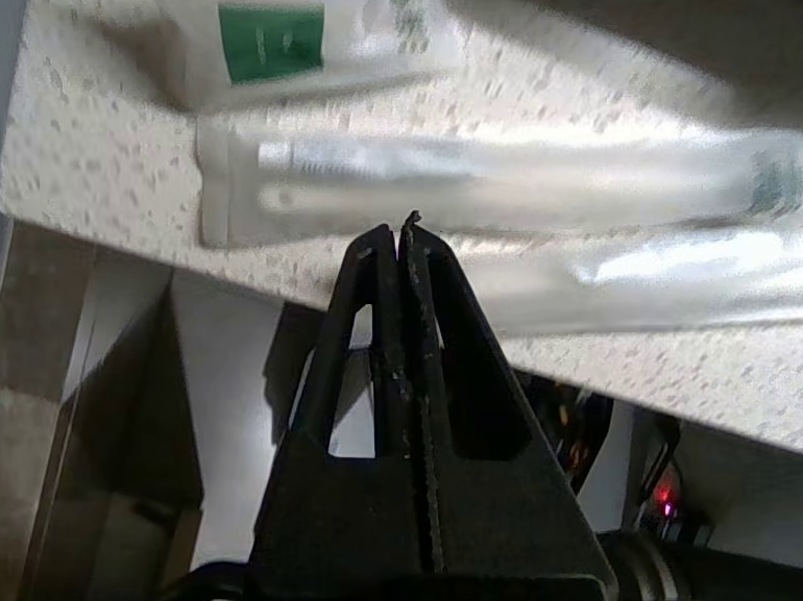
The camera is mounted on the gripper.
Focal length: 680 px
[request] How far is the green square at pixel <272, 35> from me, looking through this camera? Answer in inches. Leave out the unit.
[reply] 7.3
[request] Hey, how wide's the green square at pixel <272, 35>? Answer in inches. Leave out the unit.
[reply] 1.1
